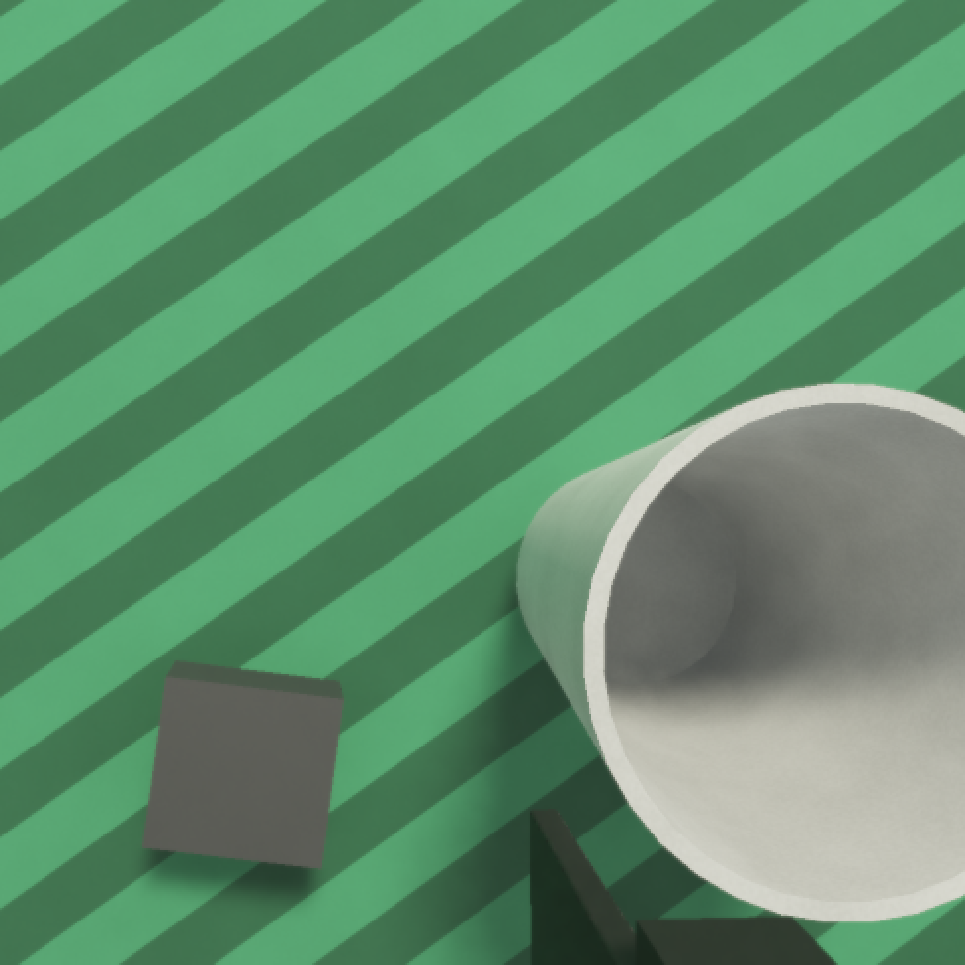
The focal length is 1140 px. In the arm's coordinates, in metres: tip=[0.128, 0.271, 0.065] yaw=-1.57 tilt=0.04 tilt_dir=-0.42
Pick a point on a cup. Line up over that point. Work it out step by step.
Cup: at (813, 645)
Going straight down, the gripper lands at: (260, 702)
Offset right in the image ≈ 0.119 m
Offset up in the image ≈ 0.014 m
Image right, in the arm's axes = (cos(yaw), sin(yaw)) = (cos(-1.57), sin(-1.57)) = (0.001, -1.000)
Image up, in the arm's axes = (-sin(yaw), cos(yaw)) = (1.000, 0.001)
Move = offset right × image right + offset up × image up = 0.119 × (0.001, -1.000) + 0.014 × (1.000, 0.001) = (0.014, -0.119) m
Goal = tip + move = (0.128, 0.271) + (0.014, -0.119) = (0.142, 0.152) m
Length of the move = √(0.014² + (-0.119)²) = 0.120 m
Lined up before moving (within 0.02 m)? 0.120 ≥ 0.02, so no
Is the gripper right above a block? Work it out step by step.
Block: at (244, 764)
Going straight down, the gripper lands at: (260, 702)
Offset right in the image ≈ -0.004 m
Offset up in the image ≈ -0.014 m
Image right, in the arm's axes = (cos(yaw), sin(yaw)) = (cos(-1.57), sin(-1.57)) = (0.001, -1.000)
Image up, in the arm's axes = (-sin(yaw), cos(yaw)) = (1.000, 0.001)
Move = offset right × image right + offset up × image up = -0.004 × (0.001, -1.000) + (-0.014) × (1.000, 0.001) = (-0.014, 0.004) m
Goal = tip + move = (0.128, 0.271) + (-0.014, 0.004) = (0.114, 0.275) m
Length of the move = √((-0.014)² + 0.004²) = 0.015 m
Lined up (within 0.02 m)? 0.015 < 0.02, so yes
